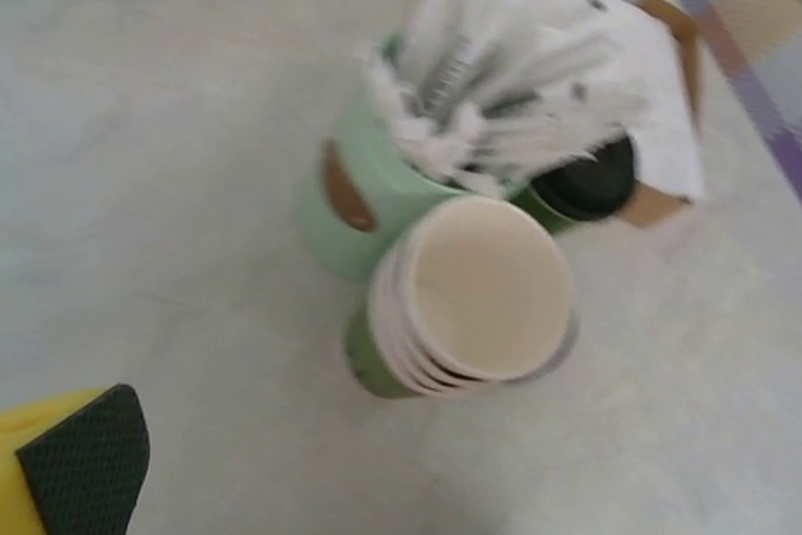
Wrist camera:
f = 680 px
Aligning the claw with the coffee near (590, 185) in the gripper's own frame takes 7cm to the right and 12cm down.
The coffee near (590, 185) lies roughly 33cm from the fingertips.
